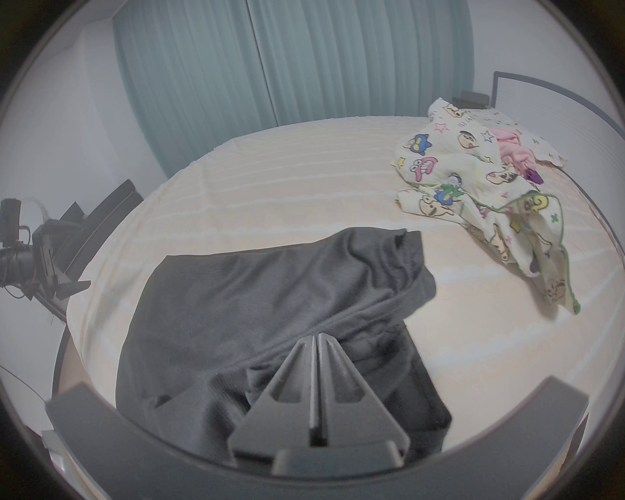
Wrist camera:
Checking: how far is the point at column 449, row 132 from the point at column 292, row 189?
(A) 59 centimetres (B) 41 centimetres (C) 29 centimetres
(C)
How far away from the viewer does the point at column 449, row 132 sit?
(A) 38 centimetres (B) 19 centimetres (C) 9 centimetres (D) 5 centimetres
(B)
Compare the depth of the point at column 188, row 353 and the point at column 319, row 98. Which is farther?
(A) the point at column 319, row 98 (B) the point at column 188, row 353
(A)
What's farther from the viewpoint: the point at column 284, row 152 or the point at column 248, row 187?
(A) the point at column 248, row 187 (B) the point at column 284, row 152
(B)
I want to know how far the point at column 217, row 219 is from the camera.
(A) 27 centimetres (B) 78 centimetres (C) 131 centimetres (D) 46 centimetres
(A)
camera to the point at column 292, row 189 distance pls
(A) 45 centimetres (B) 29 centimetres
(B)
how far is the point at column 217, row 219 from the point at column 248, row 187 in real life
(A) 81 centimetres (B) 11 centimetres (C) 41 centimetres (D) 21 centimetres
(B)
